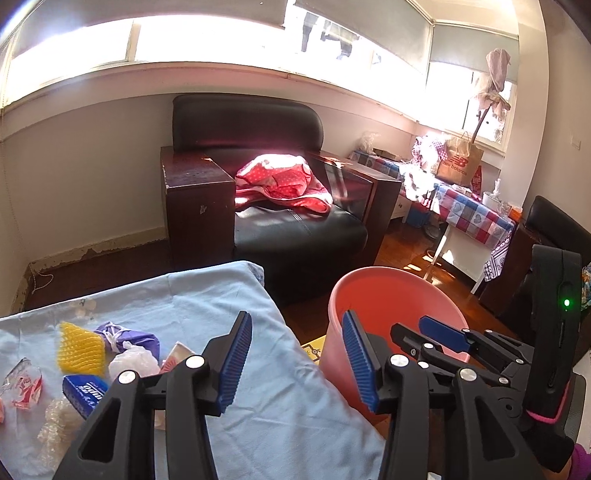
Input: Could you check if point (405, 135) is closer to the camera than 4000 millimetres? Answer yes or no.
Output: Yes.
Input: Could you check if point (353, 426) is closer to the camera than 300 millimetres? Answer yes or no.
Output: Yes.
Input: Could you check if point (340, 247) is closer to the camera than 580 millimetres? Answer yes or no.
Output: No.
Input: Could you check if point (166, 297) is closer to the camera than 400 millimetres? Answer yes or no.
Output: Yes.
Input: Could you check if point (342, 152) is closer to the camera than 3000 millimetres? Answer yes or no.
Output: Yes.
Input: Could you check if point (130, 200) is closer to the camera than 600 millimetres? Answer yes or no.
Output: No.
